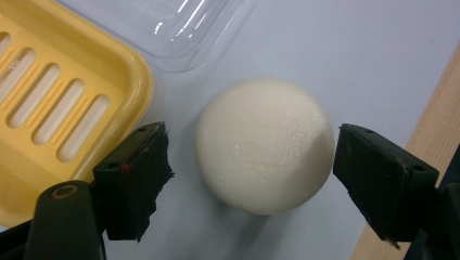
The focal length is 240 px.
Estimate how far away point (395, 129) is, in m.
0.140
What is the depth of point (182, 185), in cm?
13.7
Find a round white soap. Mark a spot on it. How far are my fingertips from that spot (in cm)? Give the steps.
Where the fingertips would meet: at (250, 145), depth ≈ 11.4 cm
Round white soap: at (264, 141), depth ≈ 10.3 cm
Forward = object depth - fingertip depth = 10.3 - 11.4 = -1.1 cm
Right of the fingertips ≈ 0.5 cm
Down from the fingertips ≈ -0.3 cm
Total distance = √(forward² + right² + down²) = √((-1.1)² + 0.5² + (-0.3)²) = 1.2 cm
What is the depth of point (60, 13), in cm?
11.3
